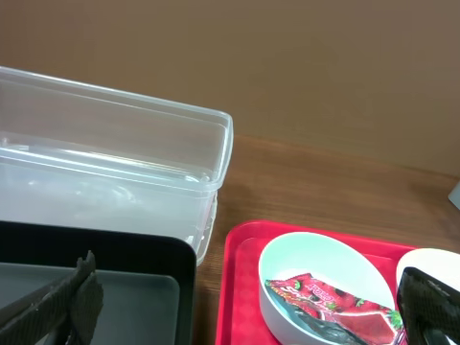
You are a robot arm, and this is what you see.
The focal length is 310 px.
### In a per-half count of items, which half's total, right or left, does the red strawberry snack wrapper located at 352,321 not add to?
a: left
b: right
a: left

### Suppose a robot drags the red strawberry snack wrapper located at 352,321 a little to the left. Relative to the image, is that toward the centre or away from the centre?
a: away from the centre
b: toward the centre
b: toward the centre

